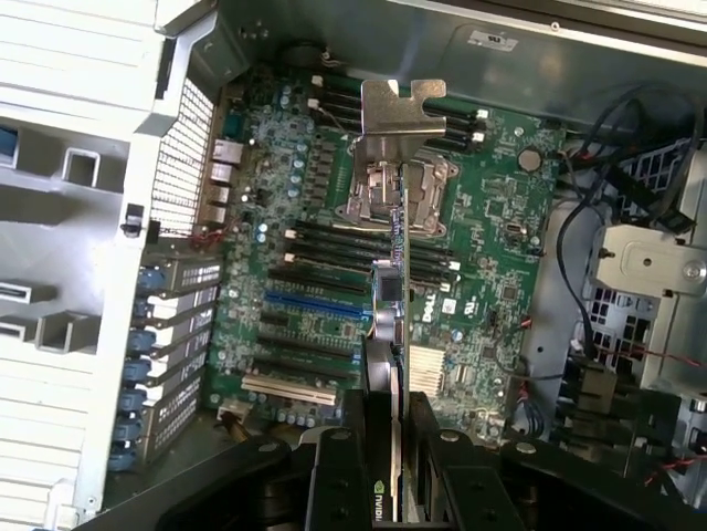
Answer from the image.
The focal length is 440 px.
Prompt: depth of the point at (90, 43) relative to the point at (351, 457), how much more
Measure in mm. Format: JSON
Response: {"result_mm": 304}

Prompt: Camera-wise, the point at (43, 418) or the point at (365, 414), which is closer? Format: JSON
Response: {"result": "point at (365, 414)"}

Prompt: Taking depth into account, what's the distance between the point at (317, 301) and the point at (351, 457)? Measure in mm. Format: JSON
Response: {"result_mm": 299}

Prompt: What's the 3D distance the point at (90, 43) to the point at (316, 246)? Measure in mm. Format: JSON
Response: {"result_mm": 289}

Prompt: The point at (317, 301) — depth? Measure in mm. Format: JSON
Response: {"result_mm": 400}

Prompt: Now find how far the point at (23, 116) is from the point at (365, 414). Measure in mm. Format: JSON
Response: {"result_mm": 452}

